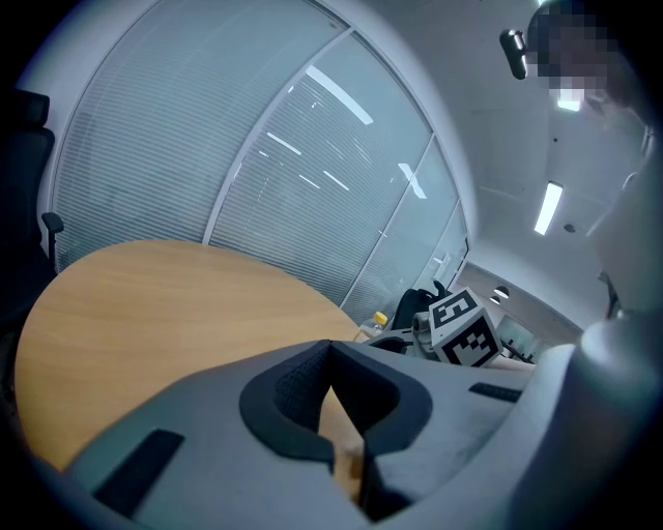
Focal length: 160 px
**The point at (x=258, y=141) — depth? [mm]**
589 mm or so.

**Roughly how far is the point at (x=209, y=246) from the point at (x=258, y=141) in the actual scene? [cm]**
Somewhere around 55.8 cm.

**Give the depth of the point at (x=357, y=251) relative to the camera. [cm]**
It's roughly 118.8 cm from the lens.

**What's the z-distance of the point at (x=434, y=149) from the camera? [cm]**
Close to 111.0 cm.

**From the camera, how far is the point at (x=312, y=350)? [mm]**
I'd say 92 mm.

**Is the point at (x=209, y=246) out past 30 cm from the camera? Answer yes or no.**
yes

